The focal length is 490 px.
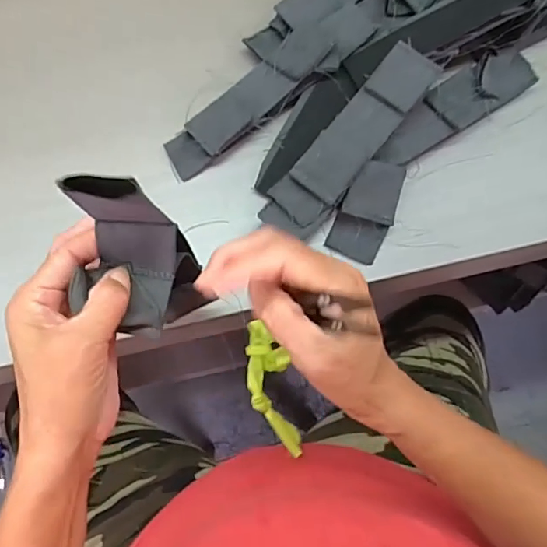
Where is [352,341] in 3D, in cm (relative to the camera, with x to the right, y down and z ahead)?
(3.9, 3.4, 25.6)

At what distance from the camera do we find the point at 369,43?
0.453m

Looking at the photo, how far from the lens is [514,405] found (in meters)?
1.116

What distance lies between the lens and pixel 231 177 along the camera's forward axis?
17.52 inches

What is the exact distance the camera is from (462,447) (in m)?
0.299

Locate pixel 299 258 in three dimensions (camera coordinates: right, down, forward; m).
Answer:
(0.012, -0.008, 0.251)

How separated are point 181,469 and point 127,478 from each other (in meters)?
0.054

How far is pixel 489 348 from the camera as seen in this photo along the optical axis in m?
1.147

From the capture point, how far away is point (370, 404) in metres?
0.279

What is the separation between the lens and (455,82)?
1.470 feet

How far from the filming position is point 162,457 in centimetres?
49.7

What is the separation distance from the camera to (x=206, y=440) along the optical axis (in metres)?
1.099

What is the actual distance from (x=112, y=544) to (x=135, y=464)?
0.242ft

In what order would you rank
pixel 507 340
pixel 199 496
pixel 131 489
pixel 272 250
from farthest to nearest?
pixel 507 340 > pixel 131 489 > pixel 199 496 > pixel 272 250

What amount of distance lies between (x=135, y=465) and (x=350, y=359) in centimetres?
32.8

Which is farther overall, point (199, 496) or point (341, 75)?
point (341, 75)

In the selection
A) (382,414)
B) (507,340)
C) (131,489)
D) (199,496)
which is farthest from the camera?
(507,340)

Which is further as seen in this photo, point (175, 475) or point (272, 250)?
point (175, 475)

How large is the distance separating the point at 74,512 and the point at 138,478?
0.732 ft

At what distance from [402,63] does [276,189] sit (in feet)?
0.504

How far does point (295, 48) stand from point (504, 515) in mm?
390

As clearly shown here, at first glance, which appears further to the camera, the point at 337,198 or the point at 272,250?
the point at 337,198

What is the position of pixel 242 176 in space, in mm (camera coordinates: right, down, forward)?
(-30, -90, 445)
